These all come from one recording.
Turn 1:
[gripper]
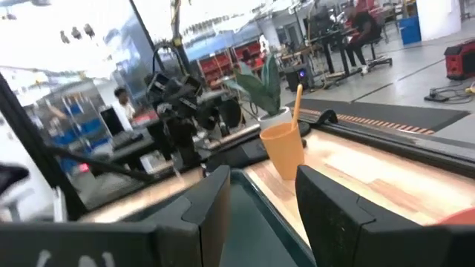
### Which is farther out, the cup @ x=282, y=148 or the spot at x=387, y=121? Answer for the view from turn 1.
the spot at x=387, y=121

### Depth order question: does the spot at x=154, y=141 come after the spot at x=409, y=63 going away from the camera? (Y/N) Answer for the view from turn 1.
N

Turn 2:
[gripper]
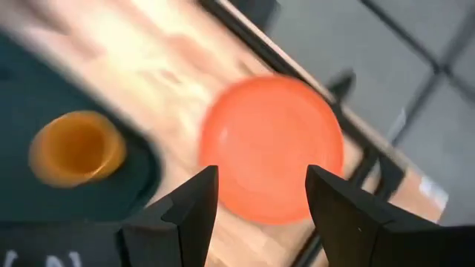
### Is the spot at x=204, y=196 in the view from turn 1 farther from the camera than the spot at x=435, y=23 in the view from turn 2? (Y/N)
N

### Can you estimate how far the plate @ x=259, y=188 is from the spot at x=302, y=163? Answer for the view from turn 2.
0.10 meters

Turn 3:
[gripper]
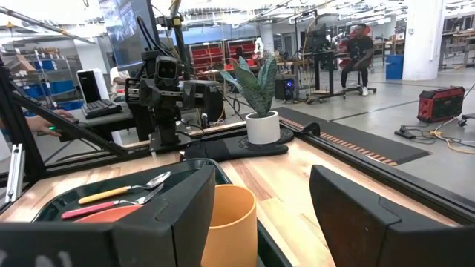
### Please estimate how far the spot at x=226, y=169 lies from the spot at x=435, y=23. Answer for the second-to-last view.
2.40 meters

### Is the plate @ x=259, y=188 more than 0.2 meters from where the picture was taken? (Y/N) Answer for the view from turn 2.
Y

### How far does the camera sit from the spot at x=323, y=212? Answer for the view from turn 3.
0.09 meters

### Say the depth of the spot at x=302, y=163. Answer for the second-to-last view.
0.45 meters

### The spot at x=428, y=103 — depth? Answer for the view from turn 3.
3.51 meters

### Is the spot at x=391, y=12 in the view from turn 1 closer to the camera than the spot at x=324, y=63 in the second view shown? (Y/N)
N

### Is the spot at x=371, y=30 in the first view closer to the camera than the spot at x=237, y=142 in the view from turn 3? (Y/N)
N

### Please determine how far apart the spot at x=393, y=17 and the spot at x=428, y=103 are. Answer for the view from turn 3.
3.17 meters

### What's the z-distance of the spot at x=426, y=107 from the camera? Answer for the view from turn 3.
3.54 meters

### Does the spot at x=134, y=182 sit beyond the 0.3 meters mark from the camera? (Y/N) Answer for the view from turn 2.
Y

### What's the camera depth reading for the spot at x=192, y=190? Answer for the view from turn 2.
0.08 meters

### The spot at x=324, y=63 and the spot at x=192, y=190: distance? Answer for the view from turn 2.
1.72 meters

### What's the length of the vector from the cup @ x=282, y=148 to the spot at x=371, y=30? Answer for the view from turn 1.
6.28 meters

